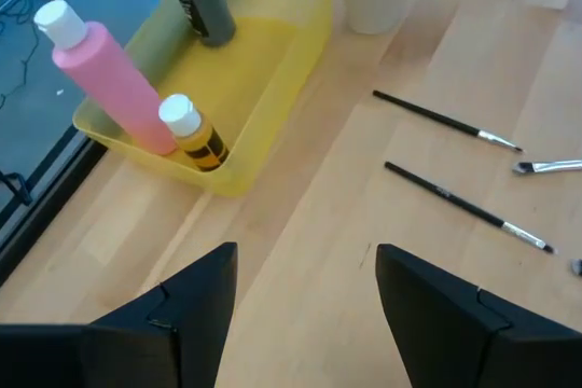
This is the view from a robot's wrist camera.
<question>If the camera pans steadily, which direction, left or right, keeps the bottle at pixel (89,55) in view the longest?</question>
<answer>Left.</answer>
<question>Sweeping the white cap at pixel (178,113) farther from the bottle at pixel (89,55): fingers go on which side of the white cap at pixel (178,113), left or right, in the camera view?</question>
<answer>Left.</answer>
